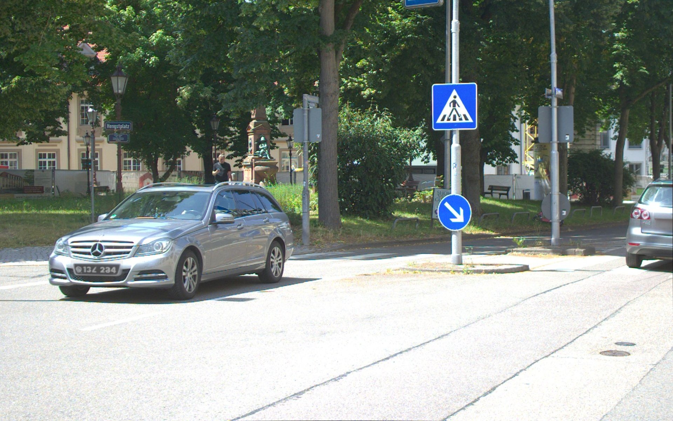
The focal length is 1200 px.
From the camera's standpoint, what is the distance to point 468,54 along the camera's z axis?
121ft

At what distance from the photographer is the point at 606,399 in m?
8.53

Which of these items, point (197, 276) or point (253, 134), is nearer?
point (197, 276)

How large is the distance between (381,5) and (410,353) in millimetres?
21167

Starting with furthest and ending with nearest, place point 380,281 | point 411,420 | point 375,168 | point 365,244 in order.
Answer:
1. point 375,168
2. point 365,244
3. point 380,281
4. point 411,420

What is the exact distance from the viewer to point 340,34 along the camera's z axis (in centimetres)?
2823

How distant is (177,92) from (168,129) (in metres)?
2.66

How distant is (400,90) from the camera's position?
128 ft

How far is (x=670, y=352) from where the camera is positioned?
11.0 metres

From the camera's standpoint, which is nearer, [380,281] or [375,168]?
[380,281]

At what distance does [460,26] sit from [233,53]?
23.3 ft

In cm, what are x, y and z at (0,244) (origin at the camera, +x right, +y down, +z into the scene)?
(-645, 73, 2323)

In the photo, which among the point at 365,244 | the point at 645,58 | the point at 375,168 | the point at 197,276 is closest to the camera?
the point at 197,276

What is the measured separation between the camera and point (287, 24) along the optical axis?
94.8ft

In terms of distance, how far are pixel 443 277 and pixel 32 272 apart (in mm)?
6596

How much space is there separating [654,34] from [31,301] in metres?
35.0

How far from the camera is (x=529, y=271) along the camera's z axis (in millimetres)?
19445

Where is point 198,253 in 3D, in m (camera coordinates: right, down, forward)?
(-1.68, 0.58, 14.89)

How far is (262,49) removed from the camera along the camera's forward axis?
28.0 metres

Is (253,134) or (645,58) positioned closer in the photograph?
(645,58)

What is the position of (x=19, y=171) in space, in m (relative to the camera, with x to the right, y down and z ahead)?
(-17.00, -1.84, 64.83)

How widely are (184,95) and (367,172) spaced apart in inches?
1031

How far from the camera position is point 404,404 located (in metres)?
8.13
